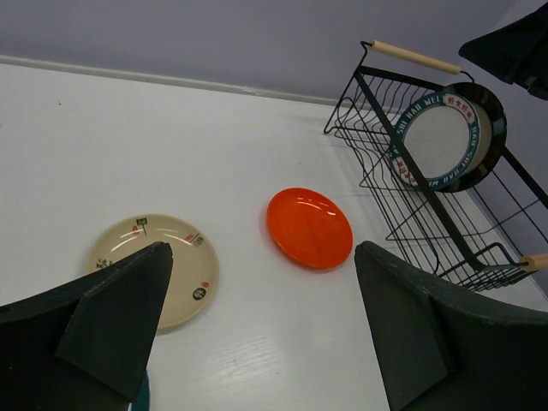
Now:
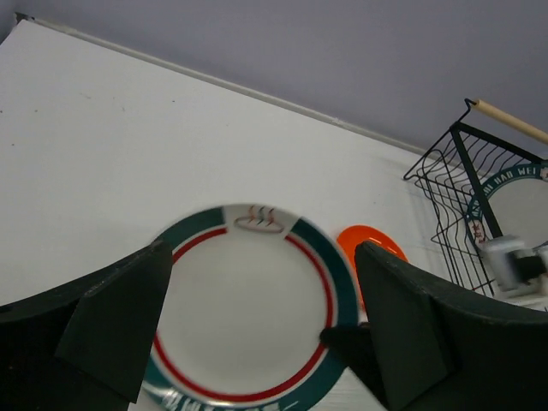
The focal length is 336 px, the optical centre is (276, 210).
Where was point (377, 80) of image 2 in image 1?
[274, 39]
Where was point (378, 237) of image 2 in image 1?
[308, 195]
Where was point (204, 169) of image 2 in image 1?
[113, 171]
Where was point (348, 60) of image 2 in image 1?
[240, 24]
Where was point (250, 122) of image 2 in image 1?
[153, 109]
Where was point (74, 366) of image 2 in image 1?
on the gripper
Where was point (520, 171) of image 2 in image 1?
[426, 102]
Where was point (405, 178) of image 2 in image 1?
[325, 132]
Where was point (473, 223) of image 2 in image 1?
[396, 160]
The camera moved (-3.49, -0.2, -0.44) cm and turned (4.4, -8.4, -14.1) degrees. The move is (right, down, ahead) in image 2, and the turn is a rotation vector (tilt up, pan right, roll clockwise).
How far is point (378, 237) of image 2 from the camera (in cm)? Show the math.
Match in image 1: (308, 195)
Lens distortion: small
Corrected for the turn = (308, 195) rotated by (-4.4, 8.4, 14.1) degrees = (358, 235)
Parallax in x = 358 − 378 = -20 px
Pixels from centre = 358 − 276 = 82 px
Depth = (focal length × move right − pixels from centre × move ahead) ÷ parallax = (336 × (-3.49) − 82 × (-0.44)) ÷ (-20) = (-1172.64 − (-36.08)) ÷ (-20) = -1136.56 ÷ (-20) = 56.8 cm
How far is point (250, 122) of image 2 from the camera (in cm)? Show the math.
Match in image 1: (153, 109)
Lens distortion: small
Corrected for the turn = (153, 109) rotated by (-4.4, 8.4, 14.1) degrees = (231, 120)
Parallax in x = 231 − 250 = -19 px
Pixels from centre = 231 − 276 = -45 px
Depth = (focal length × move right − pixels from centre × move ahead) ÷ parallax = (336 × (-3.49) − (-45) × (-0.44)) ÷ (-19) = (-1172.64 − 19.8) ÷ (-19) = -1192.44 ÷ (-19) = 62.8 cm
